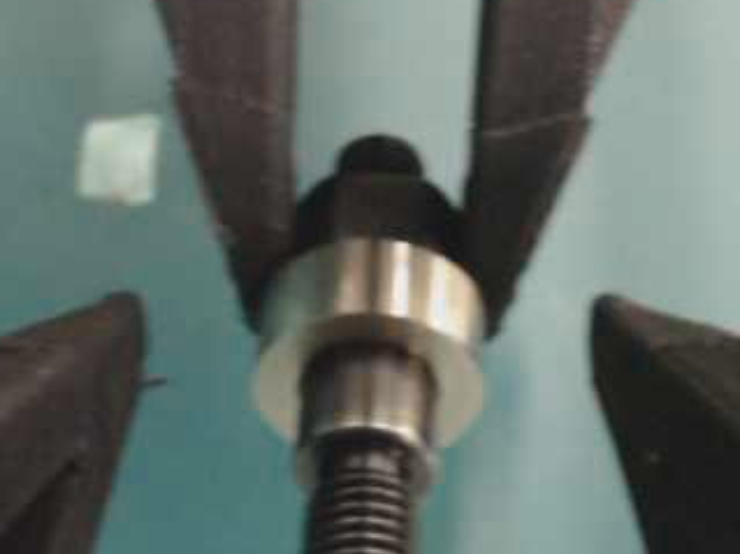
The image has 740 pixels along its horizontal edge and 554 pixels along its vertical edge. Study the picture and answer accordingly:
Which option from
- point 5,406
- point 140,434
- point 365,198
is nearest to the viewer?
point 5,406

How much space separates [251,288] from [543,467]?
92 mm

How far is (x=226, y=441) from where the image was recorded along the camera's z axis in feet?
0.691

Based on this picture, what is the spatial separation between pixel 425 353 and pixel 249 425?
0.090 meters

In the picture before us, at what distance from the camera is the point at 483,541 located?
0.689 feet

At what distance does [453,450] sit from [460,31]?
69mm

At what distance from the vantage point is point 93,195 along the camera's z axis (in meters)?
0.217

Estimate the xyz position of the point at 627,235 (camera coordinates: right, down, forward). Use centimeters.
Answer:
(4.0, -0.6, 22.6)

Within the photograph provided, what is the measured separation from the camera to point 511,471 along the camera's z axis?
215 millimetres

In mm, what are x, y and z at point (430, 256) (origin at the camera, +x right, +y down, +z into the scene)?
(5, -2, 129)

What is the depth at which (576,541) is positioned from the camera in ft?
0.695

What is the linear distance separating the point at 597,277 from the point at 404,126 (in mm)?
38

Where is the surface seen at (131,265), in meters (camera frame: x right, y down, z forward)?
(-0.035, -0.002, 0.215)

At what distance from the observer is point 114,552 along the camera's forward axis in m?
0.203

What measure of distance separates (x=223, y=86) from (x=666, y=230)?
0.380 feet

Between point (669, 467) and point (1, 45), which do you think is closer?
point (669, 467)

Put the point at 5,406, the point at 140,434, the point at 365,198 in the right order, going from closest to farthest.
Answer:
the point at 5,406 → the point at 365,198 → the point at 140,434

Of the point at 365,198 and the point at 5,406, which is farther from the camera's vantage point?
the point at 365,198

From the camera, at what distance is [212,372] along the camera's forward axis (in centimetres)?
21.4

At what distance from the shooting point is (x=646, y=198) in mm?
229

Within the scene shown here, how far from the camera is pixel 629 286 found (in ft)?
0.734

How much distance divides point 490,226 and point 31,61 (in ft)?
0.376
